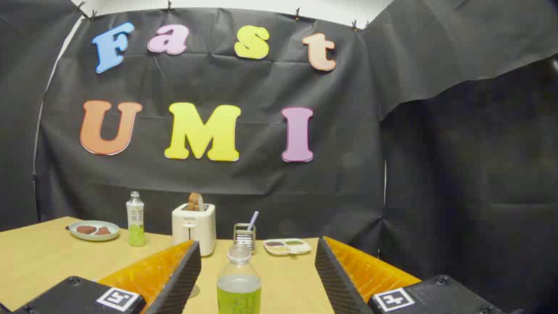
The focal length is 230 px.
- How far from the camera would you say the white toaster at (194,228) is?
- 61.5 cm
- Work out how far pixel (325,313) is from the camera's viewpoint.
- 33.9 cm
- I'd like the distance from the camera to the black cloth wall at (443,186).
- 68.1 cm
